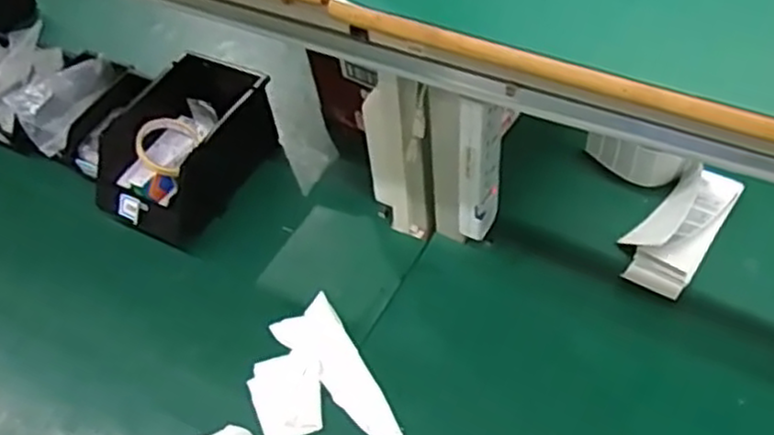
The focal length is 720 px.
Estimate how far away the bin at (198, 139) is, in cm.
102.3
